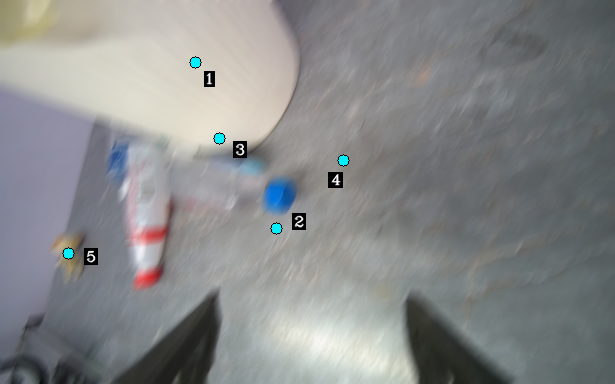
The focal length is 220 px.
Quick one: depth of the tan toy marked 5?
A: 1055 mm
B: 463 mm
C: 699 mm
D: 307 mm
B
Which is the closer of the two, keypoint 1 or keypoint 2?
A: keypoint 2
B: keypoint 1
B
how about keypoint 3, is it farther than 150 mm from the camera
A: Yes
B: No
A
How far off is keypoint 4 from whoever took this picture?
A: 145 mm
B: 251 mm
B
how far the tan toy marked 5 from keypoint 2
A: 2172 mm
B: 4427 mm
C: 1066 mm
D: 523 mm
D
